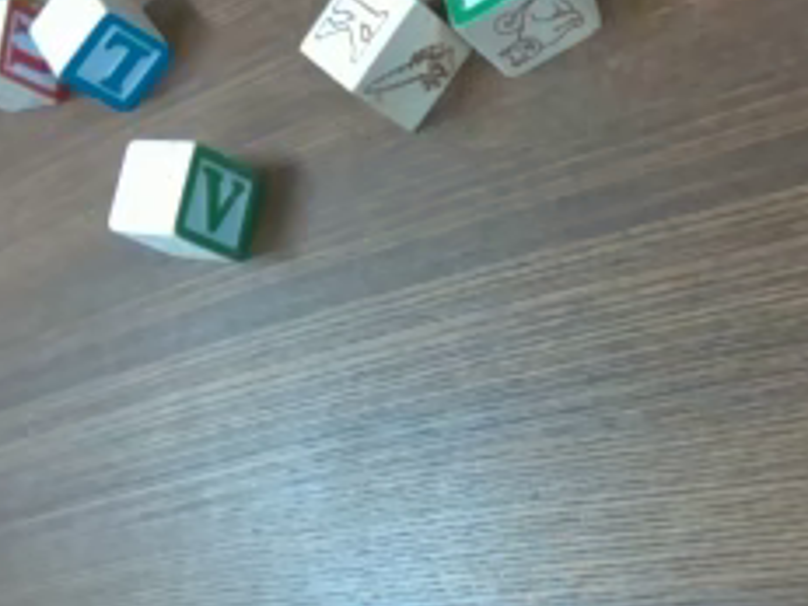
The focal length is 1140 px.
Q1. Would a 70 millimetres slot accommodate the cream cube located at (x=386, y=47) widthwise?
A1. Yes.

